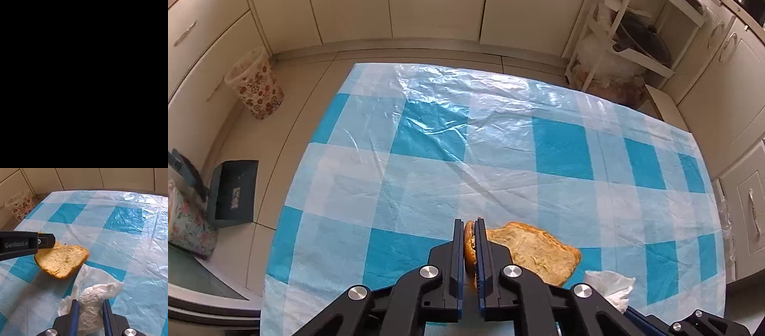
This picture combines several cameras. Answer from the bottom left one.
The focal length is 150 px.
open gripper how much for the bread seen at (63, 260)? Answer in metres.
The bread seen at (63, 260): about 0.048 metres.

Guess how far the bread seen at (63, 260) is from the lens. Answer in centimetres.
About 17.5 centimetres from the camera.

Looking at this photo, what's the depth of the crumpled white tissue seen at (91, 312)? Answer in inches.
The depth is 4.7 inches.

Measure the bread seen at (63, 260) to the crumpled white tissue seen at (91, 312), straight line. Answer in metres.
Looks like 0.079 metres.

